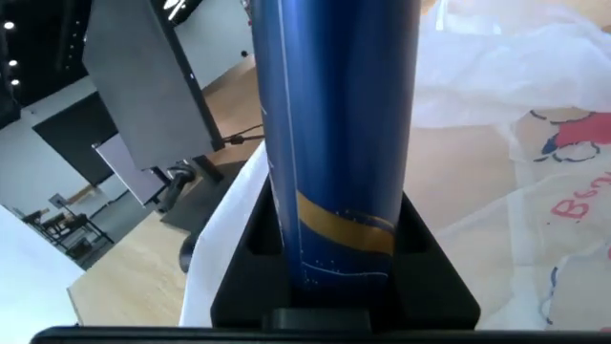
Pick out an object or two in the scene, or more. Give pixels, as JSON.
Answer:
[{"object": "bag", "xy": [535, 201]}, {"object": "tube", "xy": [334, 124]}]

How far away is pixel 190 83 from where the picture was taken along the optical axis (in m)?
0.38

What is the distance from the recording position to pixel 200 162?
615 mm

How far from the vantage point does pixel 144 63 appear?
0.43m
